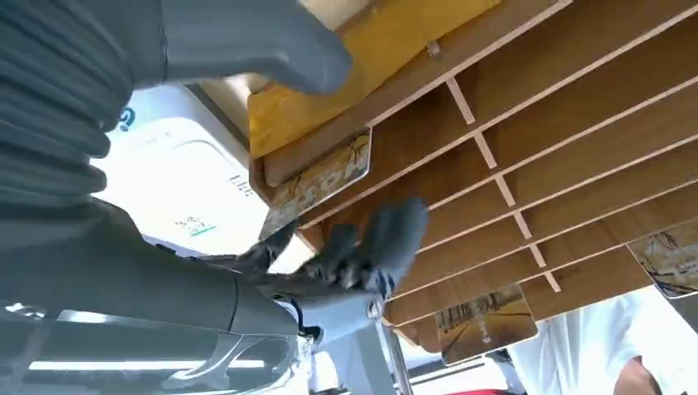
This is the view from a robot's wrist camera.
> Depth estimate for the spot at pixel column 265, row 192, please. Tell me briefly.
17.0 centimeters.
> distance camera the spot at pixel column 440, row 304
Tell me briefly.
About 21.7 centimeters from the camera.
> The spot at pixel column 519, row 96 and the spot at pixel column 397, row 136: which is further from the camera? Answer in a sentence.
The more distant is the spot at pixel column 397, row 136.
> what is distance between the spot at pixel column 440, row 304 and the spot at pixel column 265, row 192
Answer in a sentence.
I'd say 12.6 centimeters.
> What's the straight distance from the spot at pixel column 397, row 136 over to the spot at pixel column 519, row 96? Tell me briefly.
Just about 5.4 centimeters.
> Quick check: how far is the spot at pixel column 363, row 153 from the spot at pixel column 509, row 229? Answer in a sentence.
I get 10.3 centimeters.
> If you measured from the camera, would the spot at pixel column 509, row 229 or the spot at pixel column 363, row 153 be closer? Reply in plain English.
The spot at pixel column 363, row 153, by the look of it.
> How far off is the spot at pixel column 221, row 137 from whoever took this picture? Tell me briefly.
Close to 19.1 centimeters.
